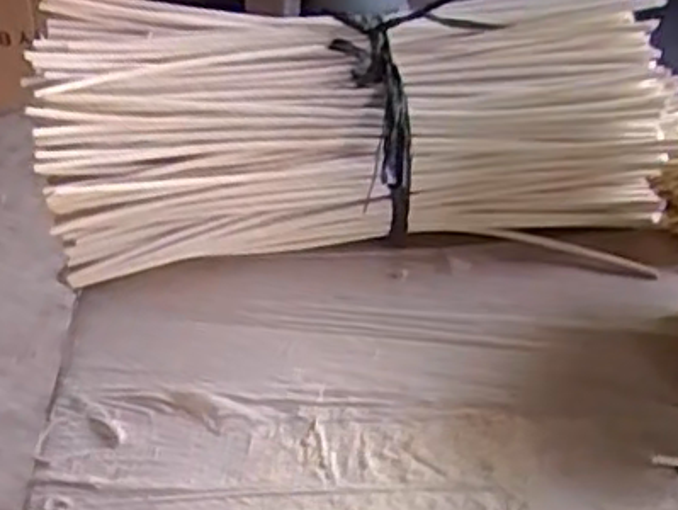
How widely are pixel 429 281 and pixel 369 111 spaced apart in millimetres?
176

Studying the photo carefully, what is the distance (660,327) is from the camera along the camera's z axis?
880mm

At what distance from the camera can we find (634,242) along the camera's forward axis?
0.982m

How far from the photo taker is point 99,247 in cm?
81.7

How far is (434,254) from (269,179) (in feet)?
0.652

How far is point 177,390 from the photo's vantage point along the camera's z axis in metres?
0.786

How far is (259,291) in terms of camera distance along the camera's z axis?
874 millimetres

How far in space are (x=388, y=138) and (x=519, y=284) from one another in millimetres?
212

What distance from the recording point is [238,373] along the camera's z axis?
80.7cm

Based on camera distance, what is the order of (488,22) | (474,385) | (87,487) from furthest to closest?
(488,22) → (474,385) → (87,487)

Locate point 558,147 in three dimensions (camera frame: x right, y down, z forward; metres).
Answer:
(0.196, -0.097, 0.887)

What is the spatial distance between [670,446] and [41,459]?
0.484 meters

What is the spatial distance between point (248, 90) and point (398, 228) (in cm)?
19.3

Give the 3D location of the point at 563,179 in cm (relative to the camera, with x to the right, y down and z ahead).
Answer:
(20.2, -6.8, 89.6)

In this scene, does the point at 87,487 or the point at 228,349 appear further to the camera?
the point at 228,349

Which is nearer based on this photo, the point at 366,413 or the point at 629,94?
the point at 366,413

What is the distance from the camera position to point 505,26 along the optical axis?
91.8 centimetres

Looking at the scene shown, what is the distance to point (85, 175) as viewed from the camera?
30.94 inches

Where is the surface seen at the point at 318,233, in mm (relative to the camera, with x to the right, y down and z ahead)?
(-18, -19, 882)

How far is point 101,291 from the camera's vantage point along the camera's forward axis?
2.779 feet

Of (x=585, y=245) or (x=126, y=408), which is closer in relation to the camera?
(x=126, y=408)

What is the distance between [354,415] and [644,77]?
1.312 ft

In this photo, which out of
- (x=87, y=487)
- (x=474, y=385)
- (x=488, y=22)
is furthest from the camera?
(x=488, y=22)
